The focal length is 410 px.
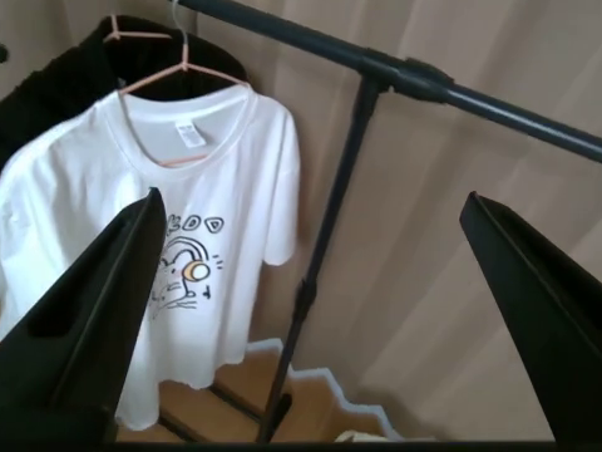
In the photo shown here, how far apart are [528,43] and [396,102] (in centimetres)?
20.8

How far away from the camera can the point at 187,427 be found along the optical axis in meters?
1.176

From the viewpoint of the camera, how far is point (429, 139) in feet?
2.377

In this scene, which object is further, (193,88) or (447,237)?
(447,237)

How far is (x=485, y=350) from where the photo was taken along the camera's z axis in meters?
0.948

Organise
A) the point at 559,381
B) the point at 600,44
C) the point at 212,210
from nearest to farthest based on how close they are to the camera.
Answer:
the point at 559,381 → the point at 600,44 → the point at 212,210

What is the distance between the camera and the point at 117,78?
1.842 ft

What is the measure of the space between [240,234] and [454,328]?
1.833 feet

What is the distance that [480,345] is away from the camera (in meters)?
0.949

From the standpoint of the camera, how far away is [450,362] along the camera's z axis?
1029mm

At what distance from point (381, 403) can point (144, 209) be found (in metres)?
1.330

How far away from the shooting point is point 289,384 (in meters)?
1.307

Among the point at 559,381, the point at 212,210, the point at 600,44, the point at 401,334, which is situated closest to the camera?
the point at 559,381

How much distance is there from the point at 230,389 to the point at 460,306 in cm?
76.1

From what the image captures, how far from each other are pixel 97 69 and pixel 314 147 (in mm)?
438

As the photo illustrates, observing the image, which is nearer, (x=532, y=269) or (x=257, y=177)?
(x=532, y=269)

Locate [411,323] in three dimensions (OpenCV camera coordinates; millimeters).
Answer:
(278, 244, 1017)

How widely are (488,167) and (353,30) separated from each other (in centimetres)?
32.8

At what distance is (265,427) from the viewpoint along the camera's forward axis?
3.519ft

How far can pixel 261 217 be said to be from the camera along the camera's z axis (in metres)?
0.770

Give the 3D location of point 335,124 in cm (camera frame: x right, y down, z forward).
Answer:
(6.8, -19.7, 79.4)

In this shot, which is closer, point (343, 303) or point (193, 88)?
point (193, 88)

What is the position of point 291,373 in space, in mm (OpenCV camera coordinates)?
(-31, 491, 1335)
